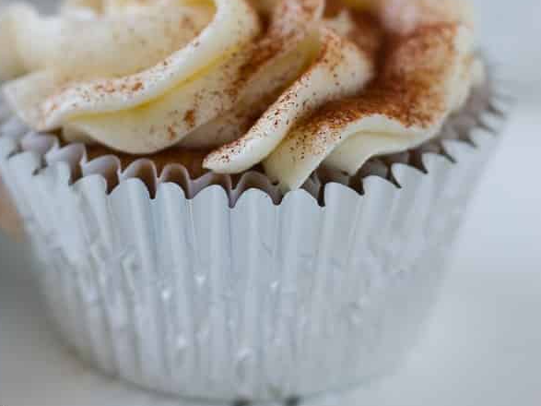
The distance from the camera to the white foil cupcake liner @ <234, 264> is 19 centimeters.
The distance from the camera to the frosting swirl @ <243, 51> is 20 centimeters.
